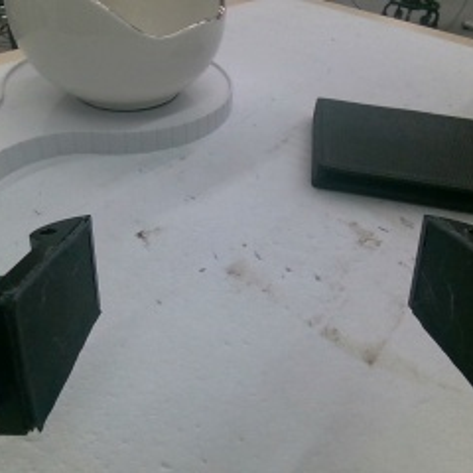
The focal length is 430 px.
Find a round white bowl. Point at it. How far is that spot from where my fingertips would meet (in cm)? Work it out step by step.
Where the fingertips would meet: pixel (253, 265), depth ~ 11.4 cm
Round white bowl: pixel (119, 52), depth ~ 23.5 cm
Forward = object depth - fingertip depth = 23.5 - 11.4 = 12.1 cm
Right of the fingertips ~ -6.4 cm
Down from the fingertips ~ -10.9 cm
Total distance = sqrt(forward**2 + right**2 + down**2) = sqrt(12.1**2 + (-6.4)**2 + (-10.9)**2) = 17.5 cm
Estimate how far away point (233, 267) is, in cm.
20.3
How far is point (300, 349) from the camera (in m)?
0.17
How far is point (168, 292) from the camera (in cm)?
18.9
